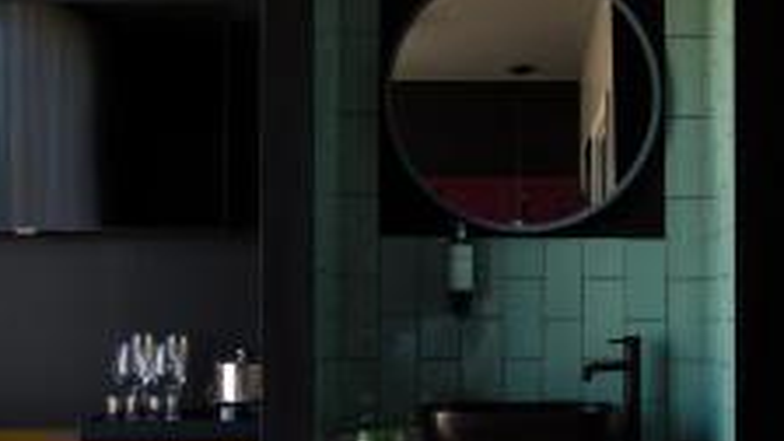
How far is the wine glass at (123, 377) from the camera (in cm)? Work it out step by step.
Edges: (130, 337), (121, 417)
True size ≈ 20.5 cm
Size in the image = √((130 - 121)² + (417 - 337)²) = 81 px
Focal length ≈ 1280 px
Depth = focal length · true size / size in the image = 1280 · 20.5 / 81 = 324.0 cm
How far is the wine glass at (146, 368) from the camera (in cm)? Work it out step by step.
Edges: (147, 332), (154, 413)
True size ≈ 20.0 cm
Size in the image = √((154 - 147)² + (413 - 332)²) = 81 px
Depth = focal length · true size / size in the image = 1280 · 20.0 / 81 = 316.0 cm
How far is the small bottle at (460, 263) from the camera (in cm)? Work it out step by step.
Edges: (462, 224), (462, 315)
True size ≈ 24.0 cm
Size in the image = 315 - 224 = 91 px
Depth = focal length · true size / size in the image = 1280 · 24.0 / 91 = 337.6 cm
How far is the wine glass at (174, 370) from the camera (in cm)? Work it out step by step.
Edges: (176, 332), (176, 418)
True size ≈ 21.6 cm
Size in the image = 418 - 332 = 86 px
Depth = focal length · true size / size in the image = 1280 · 21.6 / 86 = 321.5 cm
